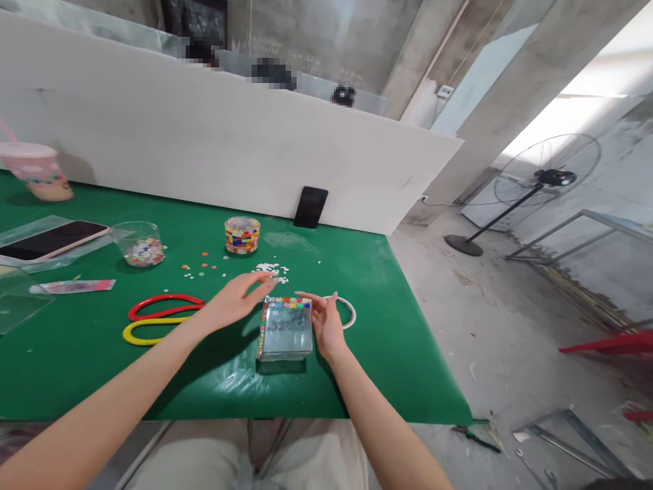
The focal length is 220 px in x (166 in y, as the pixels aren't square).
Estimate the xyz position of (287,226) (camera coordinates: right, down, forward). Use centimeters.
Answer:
(-12.2, -7.9, 65.7)

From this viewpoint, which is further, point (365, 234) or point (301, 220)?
point (365, 234)

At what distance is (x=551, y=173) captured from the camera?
178.7 cm

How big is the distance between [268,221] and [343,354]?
0.496 m

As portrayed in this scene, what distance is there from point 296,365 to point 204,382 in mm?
127

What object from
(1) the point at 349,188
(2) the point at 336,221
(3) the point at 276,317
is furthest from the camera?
(2) the point at 336,221

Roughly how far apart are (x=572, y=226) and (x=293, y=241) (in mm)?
3638

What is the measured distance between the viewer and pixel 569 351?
57.26 inches

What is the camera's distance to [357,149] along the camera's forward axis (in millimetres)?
529

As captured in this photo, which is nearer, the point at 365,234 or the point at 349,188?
the point at 349,188

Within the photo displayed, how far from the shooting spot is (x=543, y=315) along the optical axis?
1767mm

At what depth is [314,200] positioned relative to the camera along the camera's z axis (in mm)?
631

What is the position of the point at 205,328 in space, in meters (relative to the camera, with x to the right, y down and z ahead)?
(-0.145, 0.133, 0.258)

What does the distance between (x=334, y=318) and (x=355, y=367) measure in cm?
8.9

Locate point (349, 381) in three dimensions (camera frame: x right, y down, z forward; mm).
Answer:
(32, 252, 303)

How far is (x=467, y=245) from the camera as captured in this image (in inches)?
98.42

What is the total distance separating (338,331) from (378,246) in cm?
41.7

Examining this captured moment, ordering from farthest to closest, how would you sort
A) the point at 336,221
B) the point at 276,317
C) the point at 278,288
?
1. the point at 336,221
2. the point at 278,288
3. the point at 276,317

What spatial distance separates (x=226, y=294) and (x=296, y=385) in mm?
204

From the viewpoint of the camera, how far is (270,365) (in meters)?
0.325

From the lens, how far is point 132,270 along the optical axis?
0.412 m

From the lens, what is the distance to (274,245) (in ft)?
1.897

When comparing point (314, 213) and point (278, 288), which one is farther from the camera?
point (314, 213)
